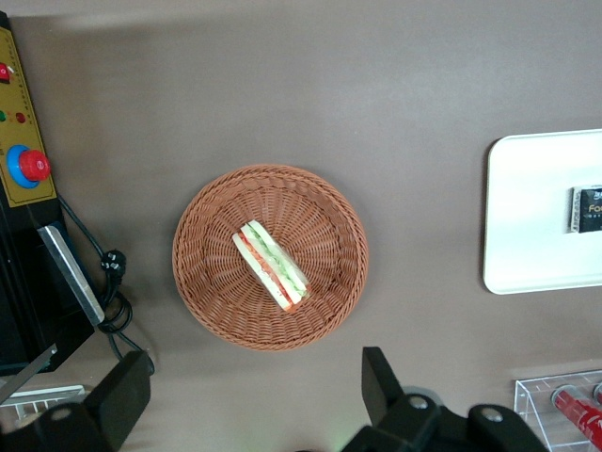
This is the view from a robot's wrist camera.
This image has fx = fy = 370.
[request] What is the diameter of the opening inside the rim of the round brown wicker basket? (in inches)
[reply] 11
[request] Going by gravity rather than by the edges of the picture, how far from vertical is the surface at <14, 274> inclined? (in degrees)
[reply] 14
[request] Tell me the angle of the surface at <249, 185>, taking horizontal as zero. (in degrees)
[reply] 56
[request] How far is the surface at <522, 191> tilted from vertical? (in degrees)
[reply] 90
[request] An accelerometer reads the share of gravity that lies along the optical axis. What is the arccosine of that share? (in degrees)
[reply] 13
